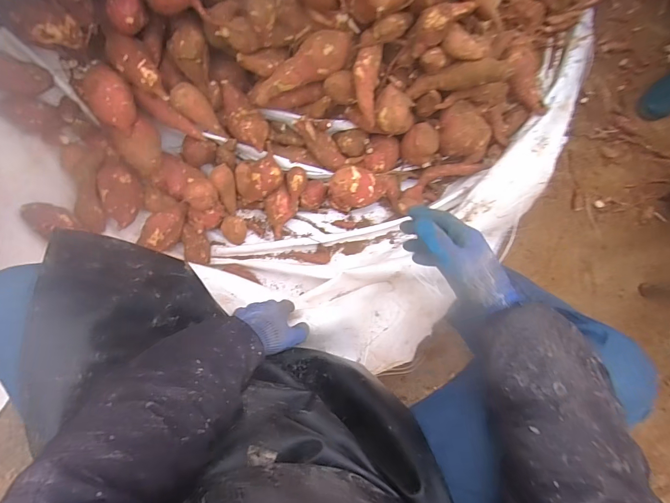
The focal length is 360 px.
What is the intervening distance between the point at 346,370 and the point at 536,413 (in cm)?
25.3

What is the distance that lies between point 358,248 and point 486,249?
0.484 meters

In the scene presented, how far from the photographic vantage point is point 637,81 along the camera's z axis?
1.049 m

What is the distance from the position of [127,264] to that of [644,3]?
4.962ft

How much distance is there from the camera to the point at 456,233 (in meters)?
0.410

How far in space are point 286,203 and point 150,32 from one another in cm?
39.6

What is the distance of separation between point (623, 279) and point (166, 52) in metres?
1.190

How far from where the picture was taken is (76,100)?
2.352ft

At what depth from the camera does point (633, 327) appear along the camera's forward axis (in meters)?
0.962

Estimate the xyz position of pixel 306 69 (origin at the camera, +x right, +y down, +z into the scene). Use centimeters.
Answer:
(-5.4, -34.5, 68.3)

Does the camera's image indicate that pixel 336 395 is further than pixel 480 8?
No

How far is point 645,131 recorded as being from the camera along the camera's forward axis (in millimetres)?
1002

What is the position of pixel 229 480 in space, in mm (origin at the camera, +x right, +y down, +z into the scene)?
(-92, 199, 312)

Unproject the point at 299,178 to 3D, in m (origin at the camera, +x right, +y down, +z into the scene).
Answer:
(-0.080, -0.162, 0.803)

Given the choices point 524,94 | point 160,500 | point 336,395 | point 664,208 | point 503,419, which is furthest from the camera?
point 664,208

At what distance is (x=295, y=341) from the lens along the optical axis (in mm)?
561

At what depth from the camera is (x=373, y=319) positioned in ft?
2.679

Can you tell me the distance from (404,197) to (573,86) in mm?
504

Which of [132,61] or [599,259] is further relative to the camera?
[599,259]

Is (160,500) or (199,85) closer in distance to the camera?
(160,500)

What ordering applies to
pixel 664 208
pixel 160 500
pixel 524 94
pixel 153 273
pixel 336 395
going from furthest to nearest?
pixel 664 208
pixel 524 94
pixel 336 395
pixel 153 273
pixel 160 500

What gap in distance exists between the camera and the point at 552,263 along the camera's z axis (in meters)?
0.949

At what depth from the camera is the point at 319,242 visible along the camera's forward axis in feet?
2.800
